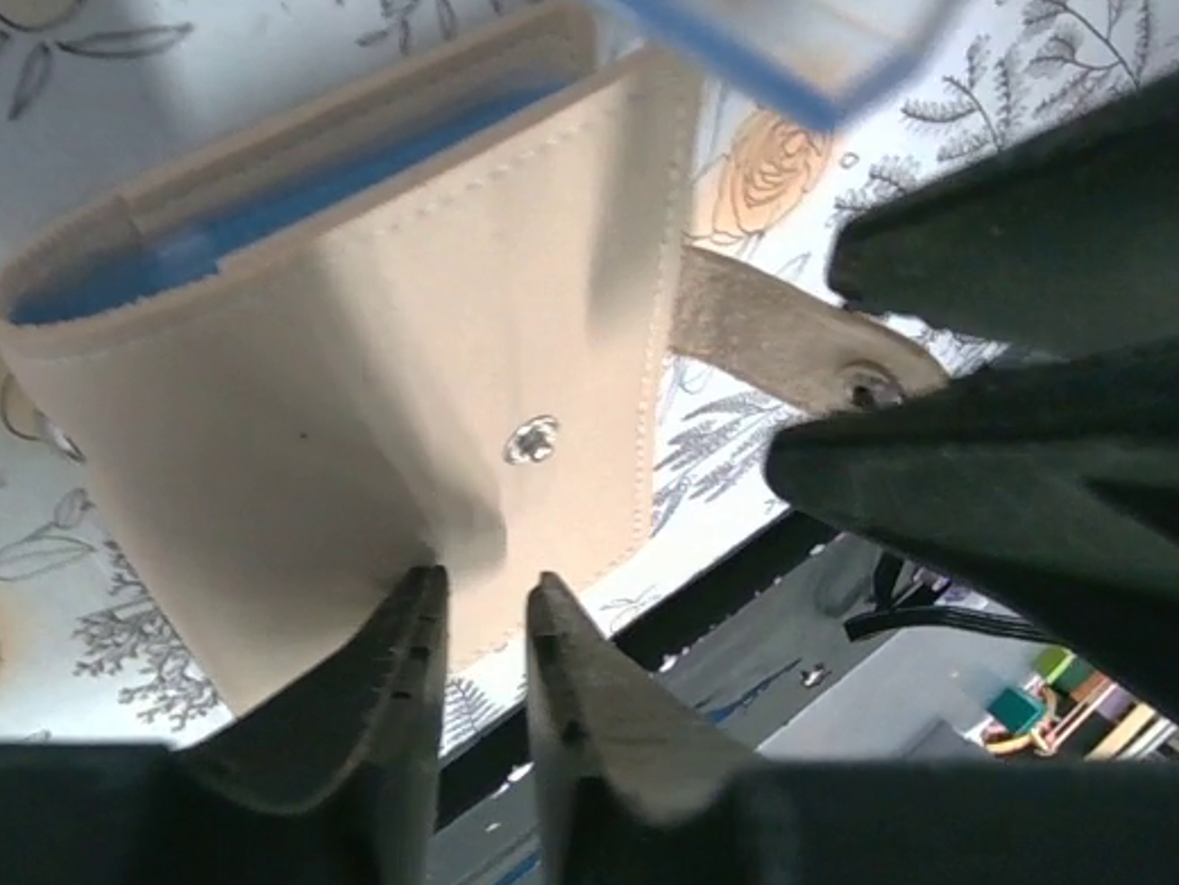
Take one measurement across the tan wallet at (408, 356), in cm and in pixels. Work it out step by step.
True span ≈ 7.9 cm
Endpoints: (112, 534), (688, 190)
Span in pixels = √((688 − 112)² + (534 − 190)²) = 671 px
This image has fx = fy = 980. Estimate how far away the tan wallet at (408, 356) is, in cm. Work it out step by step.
Depth = focal length × true span ÷ span in pixels = 980 × 7.9 ÷ 671 = 11.5 cm
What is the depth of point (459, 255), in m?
0.108
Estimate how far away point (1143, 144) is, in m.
0.097
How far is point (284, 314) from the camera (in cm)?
10.0
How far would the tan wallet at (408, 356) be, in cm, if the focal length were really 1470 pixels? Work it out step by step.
Depth = focal length × true span ÷ span in pixels = 1470 × 7.9 ÷ 671 = 17.3 cm
